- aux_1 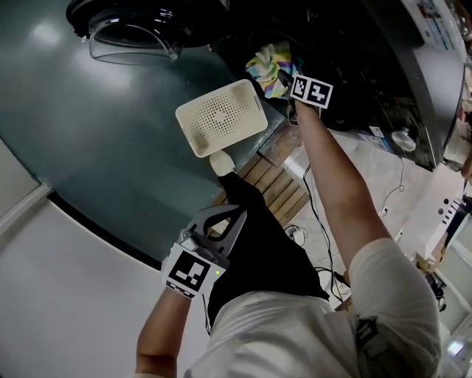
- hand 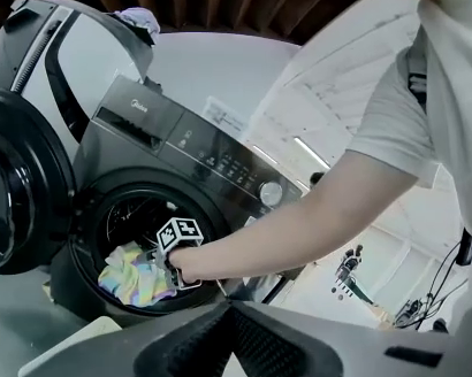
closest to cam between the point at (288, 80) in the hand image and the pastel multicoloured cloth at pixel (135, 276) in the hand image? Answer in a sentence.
The pastel multicoloured cloth at pixel (135, 276) in the hand image is nearer.
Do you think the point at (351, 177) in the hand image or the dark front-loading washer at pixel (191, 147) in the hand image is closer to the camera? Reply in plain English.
The point at (351, 177) in the hand image, by the look of it.
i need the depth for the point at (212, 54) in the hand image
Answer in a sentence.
The point at (212, 54) in the hand image sits about 161.8 centimeters away.
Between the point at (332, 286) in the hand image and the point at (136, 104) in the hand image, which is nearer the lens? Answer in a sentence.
The point at (136, 104) in the hand image is nearer the lens.
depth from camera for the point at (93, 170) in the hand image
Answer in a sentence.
That's 36.2 centimeters.
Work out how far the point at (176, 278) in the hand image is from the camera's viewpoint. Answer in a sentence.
It's 35.1 centimeters away.
